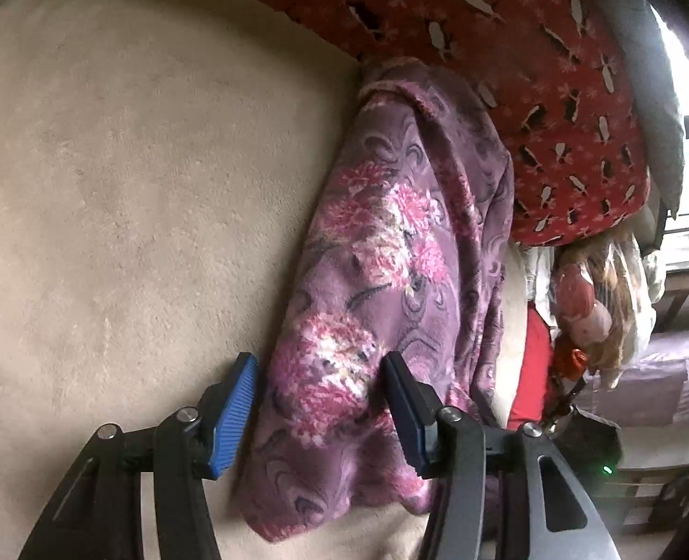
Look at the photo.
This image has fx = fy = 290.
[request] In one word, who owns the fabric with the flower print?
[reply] Unknown
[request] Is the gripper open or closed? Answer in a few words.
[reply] It is open
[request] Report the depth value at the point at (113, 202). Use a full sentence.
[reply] Seen from the camera, the point at (113, 202) lies at a depth of 9.5 centimeters.
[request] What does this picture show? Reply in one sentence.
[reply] A two-jawed gripper reaches toward a purple floral cloth lying on a beige surface, with a patterned red fabric item and some plastic-wrapped things nearby.
